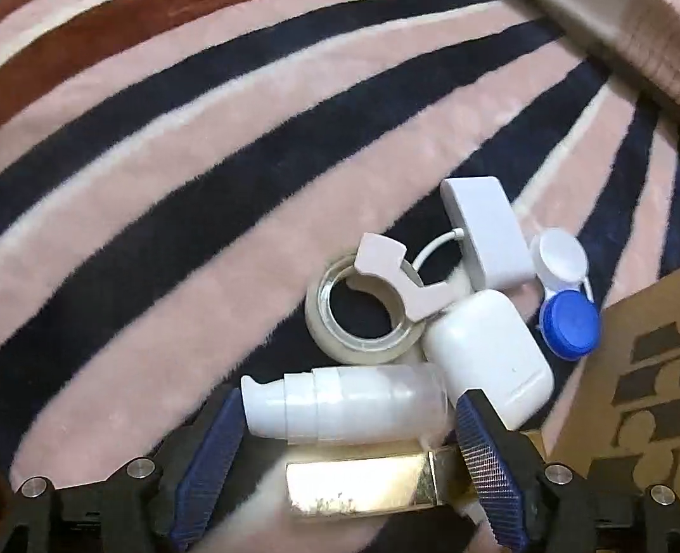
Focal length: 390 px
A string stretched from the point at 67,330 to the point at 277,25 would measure 198mm.
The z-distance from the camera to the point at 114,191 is 140mm.
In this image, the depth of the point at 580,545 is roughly 48mm.
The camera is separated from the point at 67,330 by 117mm.
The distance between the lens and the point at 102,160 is 143mm.
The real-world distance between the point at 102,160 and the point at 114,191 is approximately 19mm.
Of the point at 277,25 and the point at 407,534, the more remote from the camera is the point at 277,25.
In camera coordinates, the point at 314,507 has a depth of 109mm.
